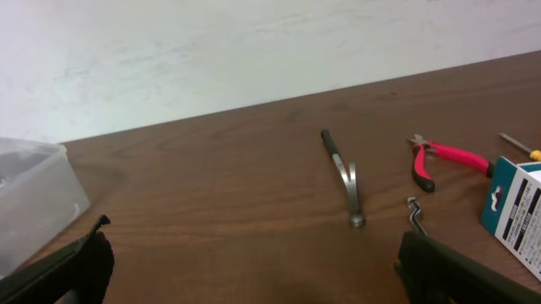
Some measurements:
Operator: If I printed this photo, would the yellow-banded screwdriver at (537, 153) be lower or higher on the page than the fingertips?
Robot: higher
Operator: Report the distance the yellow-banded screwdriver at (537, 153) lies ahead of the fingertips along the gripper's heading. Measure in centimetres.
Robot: 21
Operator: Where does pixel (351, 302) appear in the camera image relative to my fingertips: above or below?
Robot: below
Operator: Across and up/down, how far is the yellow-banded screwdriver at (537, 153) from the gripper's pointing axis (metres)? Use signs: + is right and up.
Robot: [0.30, -0.07]
